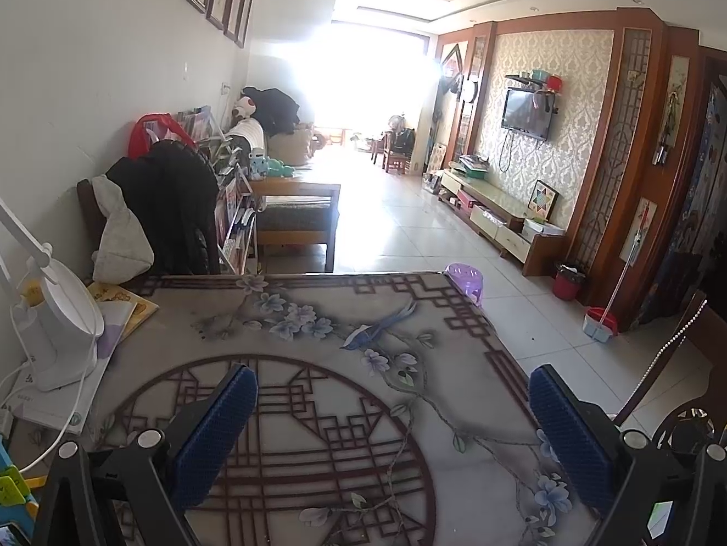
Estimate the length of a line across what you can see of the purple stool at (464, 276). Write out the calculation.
Actual size ≈ 25.5 cm
Opposite edges: (452, 263), (481, 293)
Apparent size = √((481 - 452)² + (293 - 263)²) = 42 px
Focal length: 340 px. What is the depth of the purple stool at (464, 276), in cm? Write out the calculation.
Depth = focal length × actual size / apparent size = 340 × 25.5 / 42 = 206.4 cm
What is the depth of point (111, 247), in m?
0.497
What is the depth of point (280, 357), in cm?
49.2
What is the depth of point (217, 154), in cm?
138.2
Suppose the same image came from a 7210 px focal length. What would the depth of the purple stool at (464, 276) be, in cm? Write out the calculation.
Depth = focal length × actual size / apparent size = 7210 × 25.5 / 42 = 4377.5 cm
